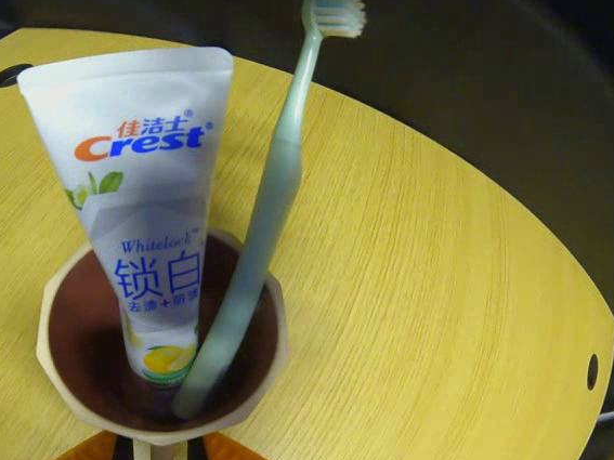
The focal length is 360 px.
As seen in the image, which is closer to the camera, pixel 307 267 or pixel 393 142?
pixel 307 267

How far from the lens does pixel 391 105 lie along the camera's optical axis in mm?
359

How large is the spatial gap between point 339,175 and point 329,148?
35 millimetres

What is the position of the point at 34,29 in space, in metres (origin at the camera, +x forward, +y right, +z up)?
(0.335, -0.353, 0.382)

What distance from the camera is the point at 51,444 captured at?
12.2 centimetres

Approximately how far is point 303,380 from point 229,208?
14.2 centimetres

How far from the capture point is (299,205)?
26.7 centimetres

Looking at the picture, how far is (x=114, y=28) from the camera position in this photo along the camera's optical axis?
33.7 centimetres

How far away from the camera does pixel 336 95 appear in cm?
36.9

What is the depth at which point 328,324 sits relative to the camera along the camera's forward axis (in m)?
0.224

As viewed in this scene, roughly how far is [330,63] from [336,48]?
0.083ft

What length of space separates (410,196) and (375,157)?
0.171 feet

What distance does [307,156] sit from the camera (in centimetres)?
29.9

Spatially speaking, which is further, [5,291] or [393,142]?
[393,142]

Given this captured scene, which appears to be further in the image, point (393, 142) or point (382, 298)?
point (393, 142)

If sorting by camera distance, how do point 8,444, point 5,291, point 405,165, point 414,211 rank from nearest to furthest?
point 8,444, point 5,291, point 414,211, point 405,165

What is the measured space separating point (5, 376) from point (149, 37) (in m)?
0.441

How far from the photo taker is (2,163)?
0.206 meters

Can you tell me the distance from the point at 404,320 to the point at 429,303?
0.104 ft

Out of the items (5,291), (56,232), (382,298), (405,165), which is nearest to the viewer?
(5,291)

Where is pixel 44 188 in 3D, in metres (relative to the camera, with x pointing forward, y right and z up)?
(0.207, -0.191, 0.042)

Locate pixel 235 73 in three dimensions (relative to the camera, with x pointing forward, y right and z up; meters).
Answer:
(0.344, -0.059, 0.194)

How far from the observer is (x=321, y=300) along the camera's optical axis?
0.758 feet
